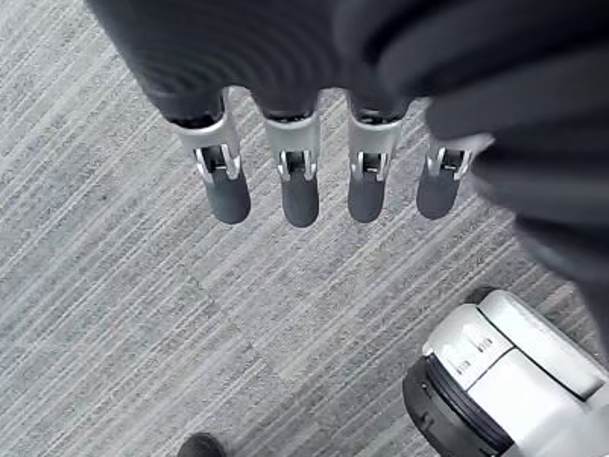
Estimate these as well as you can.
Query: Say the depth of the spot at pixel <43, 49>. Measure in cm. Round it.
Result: approximately 60 centimetres
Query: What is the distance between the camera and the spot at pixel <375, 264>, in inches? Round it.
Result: approximately 20 inches
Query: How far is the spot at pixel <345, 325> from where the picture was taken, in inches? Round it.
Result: approximately 21 inches
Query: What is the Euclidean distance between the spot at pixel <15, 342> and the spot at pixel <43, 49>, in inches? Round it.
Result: approximately 14 inches
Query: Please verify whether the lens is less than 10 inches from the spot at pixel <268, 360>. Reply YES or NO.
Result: NO
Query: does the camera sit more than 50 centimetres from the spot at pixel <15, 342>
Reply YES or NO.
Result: YES
